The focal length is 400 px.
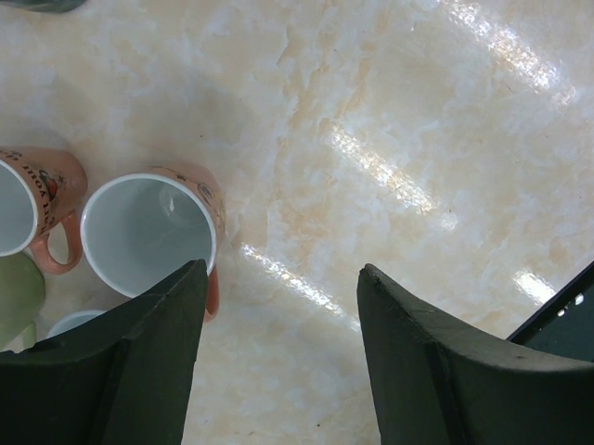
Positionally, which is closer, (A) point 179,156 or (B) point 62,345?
(B) point 62,345

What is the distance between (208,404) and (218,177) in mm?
232

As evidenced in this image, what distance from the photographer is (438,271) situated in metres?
0.348

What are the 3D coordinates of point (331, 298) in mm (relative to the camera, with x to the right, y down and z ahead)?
(30, 68, 358)

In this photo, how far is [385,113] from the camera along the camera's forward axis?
30.8 centimetres

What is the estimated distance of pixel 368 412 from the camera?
39.7 centimetres

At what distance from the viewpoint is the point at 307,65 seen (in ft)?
0.976

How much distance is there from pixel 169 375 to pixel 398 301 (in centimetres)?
6.2

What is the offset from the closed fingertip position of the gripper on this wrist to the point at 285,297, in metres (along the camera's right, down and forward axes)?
(-0.004, 0.047, 0.209)

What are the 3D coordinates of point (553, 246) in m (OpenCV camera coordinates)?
(0.213, 0.020, 0.341)

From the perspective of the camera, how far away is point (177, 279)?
0.120m

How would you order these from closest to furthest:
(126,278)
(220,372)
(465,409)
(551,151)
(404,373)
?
1. (465,409)
2. (404,373)
3. (126,278)
4. (551,151)
5. (220,372)

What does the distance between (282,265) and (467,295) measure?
16.3 centimetres

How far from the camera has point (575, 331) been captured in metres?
0.361

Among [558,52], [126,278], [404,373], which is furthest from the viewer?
[558,52]

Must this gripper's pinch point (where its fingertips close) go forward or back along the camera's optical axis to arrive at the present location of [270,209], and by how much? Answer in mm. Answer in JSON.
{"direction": "forward", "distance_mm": 184}

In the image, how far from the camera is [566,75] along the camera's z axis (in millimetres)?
299

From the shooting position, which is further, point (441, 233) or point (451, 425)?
point (441, 233)

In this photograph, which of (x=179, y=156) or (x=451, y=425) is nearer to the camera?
(x=451, y=425)

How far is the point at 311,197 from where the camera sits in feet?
1.079

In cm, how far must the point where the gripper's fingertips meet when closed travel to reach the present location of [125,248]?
14.6

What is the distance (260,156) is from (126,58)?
125 millimetres

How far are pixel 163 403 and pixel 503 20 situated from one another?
1.057ft

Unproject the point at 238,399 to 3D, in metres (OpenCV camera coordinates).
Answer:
(-0.059, 0.175, 0.393)

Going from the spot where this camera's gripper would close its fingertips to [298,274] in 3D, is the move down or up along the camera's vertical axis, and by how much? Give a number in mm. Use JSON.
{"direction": "down", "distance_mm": 26}

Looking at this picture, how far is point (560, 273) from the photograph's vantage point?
349 mm

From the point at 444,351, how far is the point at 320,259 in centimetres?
27.2
